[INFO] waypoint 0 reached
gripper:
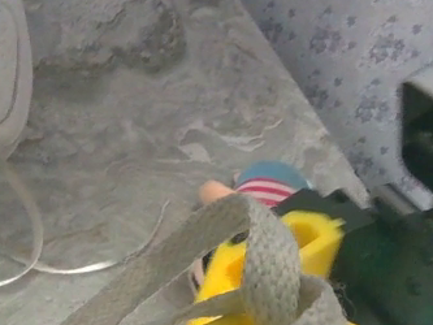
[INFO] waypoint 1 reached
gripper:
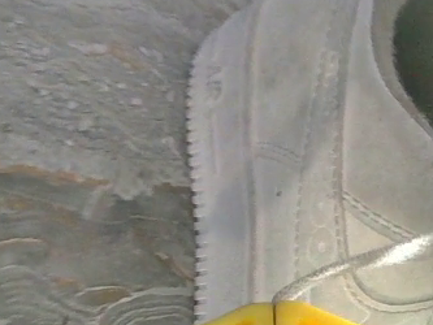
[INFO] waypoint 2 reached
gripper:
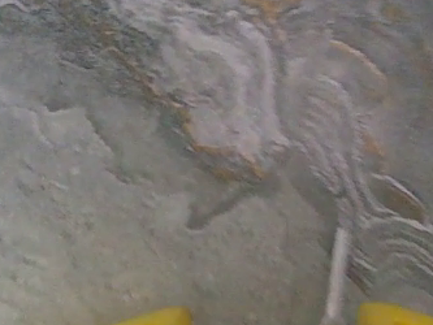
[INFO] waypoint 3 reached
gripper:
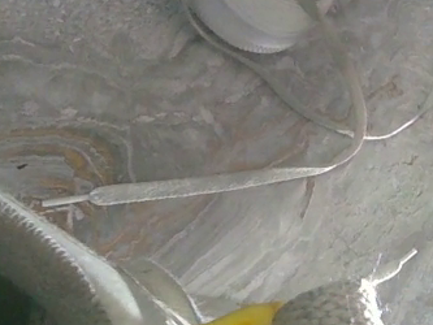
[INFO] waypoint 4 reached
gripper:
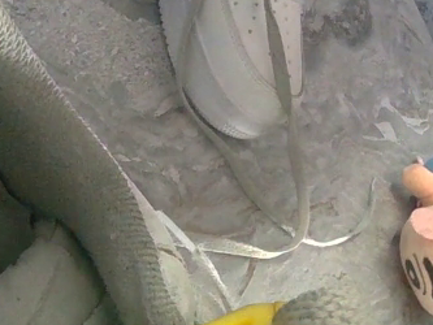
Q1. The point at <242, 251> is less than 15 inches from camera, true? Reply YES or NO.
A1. YES.

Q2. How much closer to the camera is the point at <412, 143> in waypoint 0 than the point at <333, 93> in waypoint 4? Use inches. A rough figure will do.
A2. 10

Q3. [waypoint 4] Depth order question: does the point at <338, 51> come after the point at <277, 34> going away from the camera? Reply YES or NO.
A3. YES.

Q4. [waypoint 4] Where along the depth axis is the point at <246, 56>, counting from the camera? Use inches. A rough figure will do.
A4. 10

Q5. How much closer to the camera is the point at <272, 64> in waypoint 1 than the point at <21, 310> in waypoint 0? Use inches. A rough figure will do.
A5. 6

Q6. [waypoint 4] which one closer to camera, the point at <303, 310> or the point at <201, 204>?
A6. point at <303, 310>

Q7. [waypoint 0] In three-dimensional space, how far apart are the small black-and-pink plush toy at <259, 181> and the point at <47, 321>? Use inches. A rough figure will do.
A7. 8

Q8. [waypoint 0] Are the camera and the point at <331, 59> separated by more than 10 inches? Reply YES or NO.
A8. YES.

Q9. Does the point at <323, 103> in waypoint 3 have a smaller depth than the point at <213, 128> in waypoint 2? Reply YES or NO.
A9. NO.

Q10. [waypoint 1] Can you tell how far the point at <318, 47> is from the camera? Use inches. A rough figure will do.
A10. 6

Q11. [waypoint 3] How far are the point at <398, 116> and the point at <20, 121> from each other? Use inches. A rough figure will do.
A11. 9

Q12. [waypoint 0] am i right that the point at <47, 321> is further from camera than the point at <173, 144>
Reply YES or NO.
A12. NO.

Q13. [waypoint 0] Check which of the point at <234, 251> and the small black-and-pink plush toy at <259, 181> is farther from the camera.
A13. small black-and-pink plush toy at <259, 181>

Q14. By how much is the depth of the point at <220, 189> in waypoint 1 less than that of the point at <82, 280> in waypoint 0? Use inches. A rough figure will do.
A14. 7

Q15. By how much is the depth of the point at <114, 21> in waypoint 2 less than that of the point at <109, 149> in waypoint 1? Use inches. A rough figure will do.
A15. 4

